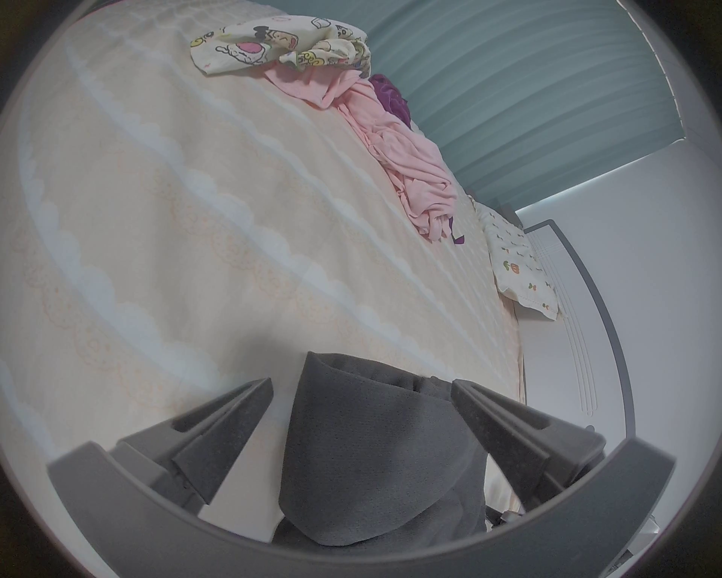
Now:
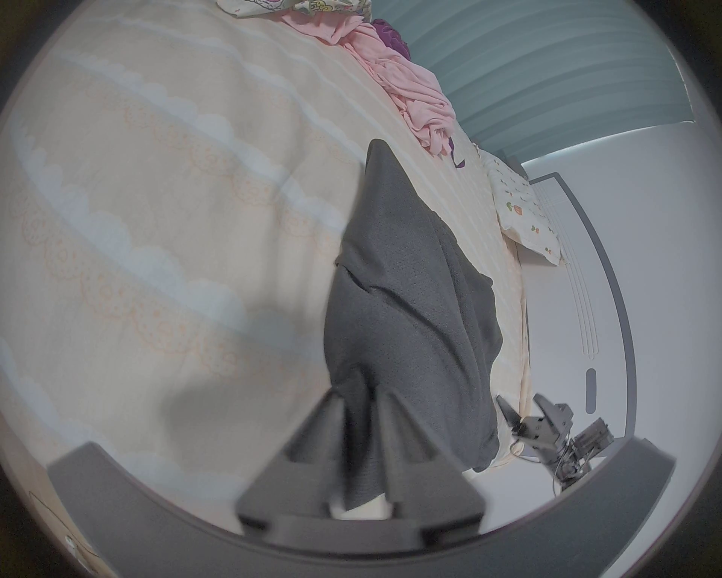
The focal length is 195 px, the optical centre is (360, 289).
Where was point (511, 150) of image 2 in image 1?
[505, 198]
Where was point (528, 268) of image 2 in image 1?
[526, 323]
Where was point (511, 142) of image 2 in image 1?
[506, 190]
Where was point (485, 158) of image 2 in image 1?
[481, 212]
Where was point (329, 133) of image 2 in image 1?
[302, 279]
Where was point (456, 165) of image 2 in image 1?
[455, 241]
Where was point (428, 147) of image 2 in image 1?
[426, 234]
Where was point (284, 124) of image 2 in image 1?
[236, 291]
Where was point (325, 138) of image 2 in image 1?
[295, 293]
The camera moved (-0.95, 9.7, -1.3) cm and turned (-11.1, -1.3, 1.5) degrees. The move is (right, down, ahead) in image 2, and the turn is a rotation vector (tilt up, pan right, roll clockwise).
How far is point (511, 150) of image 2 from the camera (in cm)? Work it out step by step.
Same point in image 1: (505, 198)
Lens distortion: too large to triangulate
Estimated depth: about 105.2 cm
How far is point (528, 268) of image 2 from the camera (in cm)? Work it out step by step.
Same point in image 1: (526, 323)
Lens distortion: too large to triangulate
Estimated depth: about 74.4 cm
